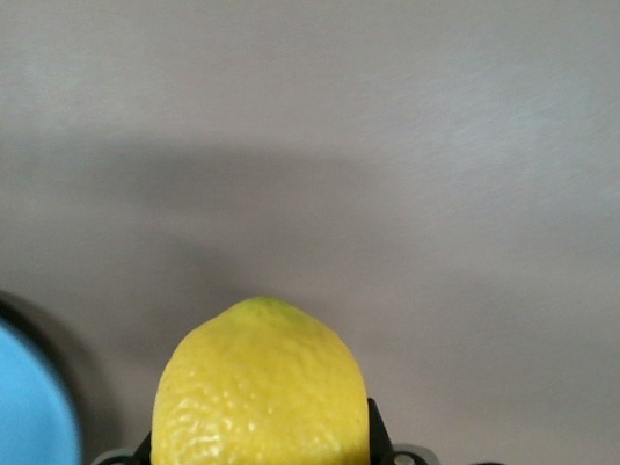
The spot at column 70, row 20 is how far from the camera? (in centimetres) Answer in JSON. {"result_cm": 24.8}
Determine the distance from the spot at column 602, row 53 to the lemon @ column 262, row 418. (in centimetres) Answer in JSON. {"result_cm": 24.1}
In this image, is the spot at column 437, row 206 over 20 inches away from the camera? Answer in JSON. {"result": false}
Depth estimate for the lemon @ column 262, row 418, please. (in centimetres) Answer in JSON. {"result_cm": 10.6}
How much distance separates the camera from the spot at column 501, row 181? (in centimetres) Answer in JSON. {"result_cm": 24.4}
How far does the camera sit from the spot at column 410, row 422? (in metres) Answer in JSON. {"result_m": 0.272}
